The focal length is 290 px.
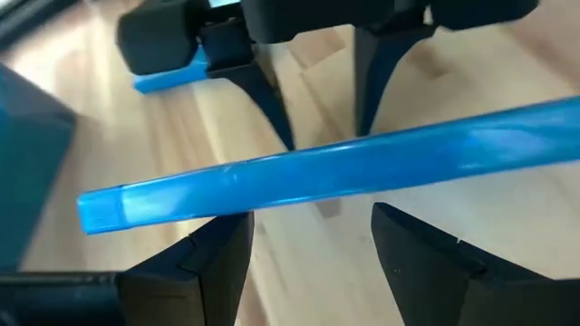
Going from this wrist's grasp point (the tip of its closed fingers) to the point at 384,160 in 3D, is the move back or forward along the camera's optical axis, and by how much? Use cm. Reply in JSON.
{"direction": "back", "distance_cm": 3.3}

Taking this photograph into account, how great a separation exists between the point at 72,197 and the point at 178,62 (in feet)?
0.679

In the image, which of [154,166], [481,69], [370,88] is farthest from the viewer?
[154,166]

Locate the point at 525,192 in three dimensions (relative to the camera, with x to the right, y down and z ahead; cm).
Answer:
(12.5, 1.4, 15.5)

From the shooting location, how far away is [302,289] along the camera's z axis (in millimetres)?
171

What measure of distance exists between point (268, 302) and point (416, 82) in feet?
0.558

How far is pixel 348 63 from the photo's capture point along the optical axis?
220 mm

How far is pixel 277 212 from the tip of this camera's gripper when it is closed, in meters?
0.086

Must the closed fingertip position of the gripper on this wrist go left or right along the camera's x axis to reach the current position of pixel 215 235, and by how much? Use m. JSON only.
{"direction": "left", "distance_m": 0.030}

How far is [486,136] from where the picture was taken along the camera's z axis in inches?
2.70

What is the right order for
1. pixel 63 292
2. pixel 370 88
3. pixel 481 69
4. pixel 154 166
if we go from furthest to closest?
pixel 154 166
pixel 481 69
pixel 370 88
pixel 63 292

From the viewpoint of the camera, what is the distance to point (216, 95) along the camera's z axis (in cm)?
24.9

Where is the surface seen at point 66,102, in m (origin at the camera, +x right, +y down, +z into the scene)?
(-0.243, -0.068, 0.312)

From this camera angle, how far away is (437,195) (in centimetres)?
16.8

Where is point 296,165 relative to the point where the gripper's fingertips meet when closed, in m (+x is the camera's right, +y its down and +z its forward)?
(-0.009, -0.019, -0.030)

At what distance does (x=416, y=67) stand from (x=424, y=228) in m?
0.155

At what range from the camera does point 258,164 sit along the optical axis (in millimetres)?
82

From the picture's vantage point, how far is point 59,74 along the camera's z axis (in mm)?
336

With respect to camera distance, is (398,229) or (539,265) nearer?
(398,229)

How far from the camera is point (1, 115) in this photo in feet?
0.804

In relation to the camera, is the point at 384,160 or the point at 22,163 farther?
the point at 22,163

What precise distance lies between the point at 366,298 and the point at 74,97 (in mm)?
347

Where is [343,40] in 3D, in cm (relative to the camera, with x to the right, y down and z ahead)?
(4.1, -9.9, 23.0)

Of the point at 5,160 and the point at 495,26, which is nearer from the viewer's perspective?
the point at 495,26

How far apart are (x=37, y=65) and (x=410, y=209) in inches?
17.78

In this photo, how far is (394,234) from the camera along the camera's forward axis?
0.292 ft

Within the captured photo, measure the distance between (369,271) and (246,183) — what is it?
0.113 metres
